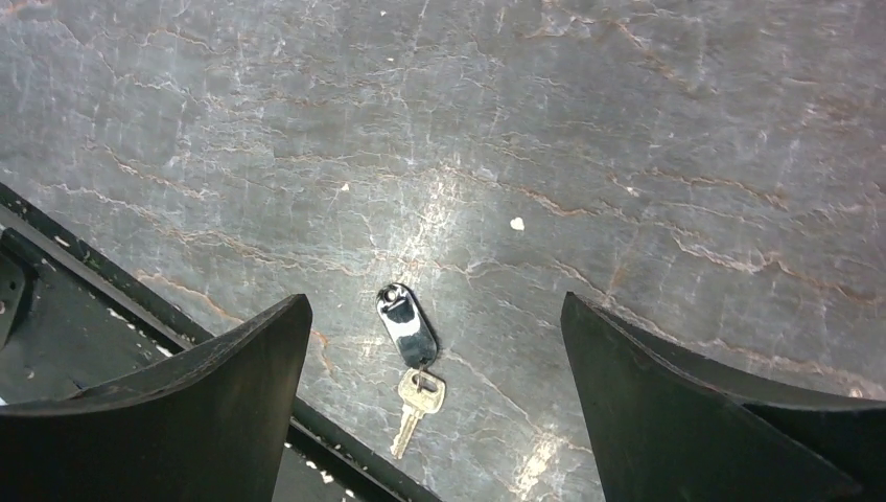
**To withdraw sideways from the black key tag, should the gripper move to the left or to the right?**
right

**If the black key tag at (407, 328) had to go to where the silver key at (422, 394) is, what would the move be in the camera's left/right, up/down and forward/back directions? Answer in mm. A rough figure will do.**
8 to the right, then 35 down, then 0 back

